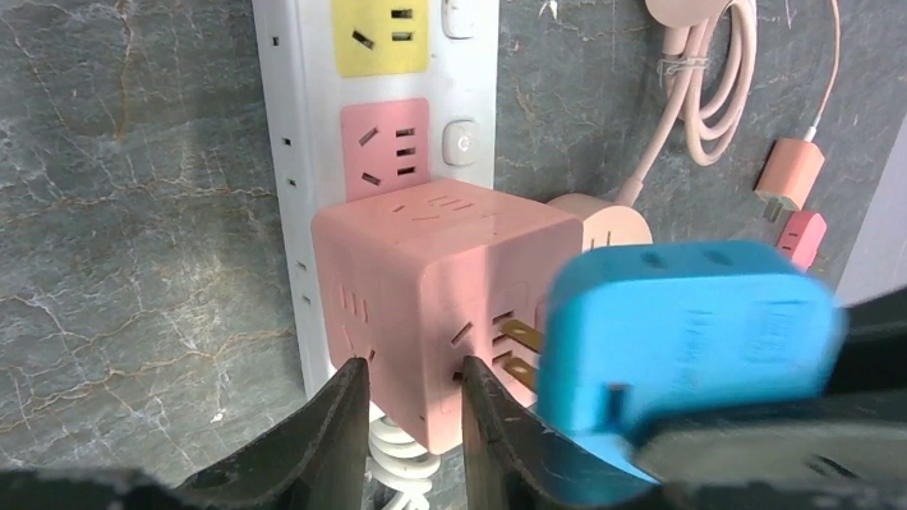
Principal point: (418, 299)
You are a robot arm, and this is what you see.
- How far is the pink adapter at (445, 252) from the fingertips along the camera's axes (x forward, y right, z down)? Express x, y, z in centimetres as the signed offset from the fingertips to it.
= [-1.4, 0.8, -3.0]
- The camera defines the axes x forward, y right, z down. What's the position of the plug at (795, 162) relative to it in centimetres?
= [40.4, 27.8, -10.1]
